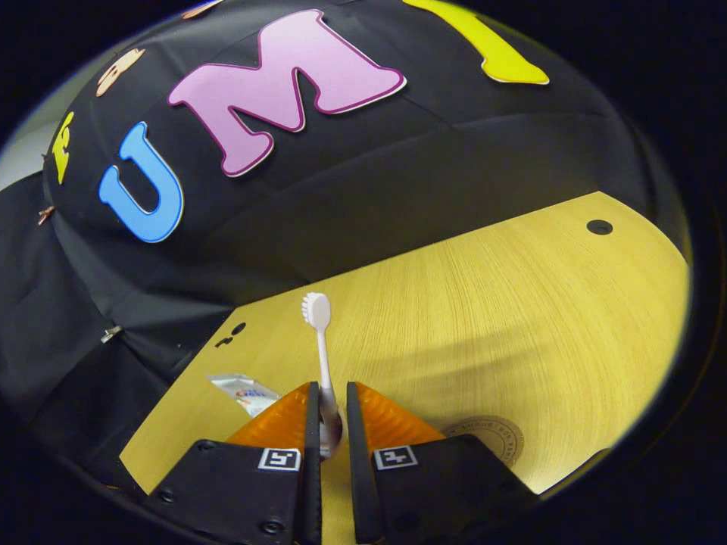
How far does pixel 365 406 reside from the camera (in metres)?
0.107

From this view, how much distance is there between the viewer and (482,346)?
0.753ft

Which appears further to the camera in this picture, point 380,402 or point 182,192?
point 182,192

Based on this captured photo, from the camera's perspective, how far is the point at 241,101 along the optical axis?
0.906 feet

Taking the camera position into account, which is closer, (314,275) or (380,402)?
(380,402)

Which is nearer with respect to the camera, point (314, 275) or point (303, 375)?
point (303, 375)

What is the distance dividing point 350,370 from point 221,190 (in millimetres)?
439

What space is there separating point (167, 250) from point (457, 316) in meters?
0.680

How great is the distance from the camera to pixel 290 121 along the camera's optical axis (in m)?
0.317

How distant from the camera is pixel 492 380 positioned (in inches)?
7.35

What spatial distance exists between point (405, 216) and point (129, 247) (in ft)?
2.526

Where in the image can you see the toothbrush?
[321, 355]

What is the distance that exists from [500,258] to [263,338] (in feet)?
1.547

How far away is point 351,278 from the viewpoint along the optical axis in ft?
1.715

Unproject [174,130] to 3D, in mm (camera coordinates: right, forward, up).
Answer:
(-351, 289, 332)

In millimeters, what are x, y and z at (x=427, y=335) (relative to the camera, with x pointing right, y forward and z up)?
(81, 284, -87)

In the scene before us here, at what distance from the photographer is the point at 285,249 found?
0.504m

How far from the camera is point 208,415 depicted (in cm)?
29.6
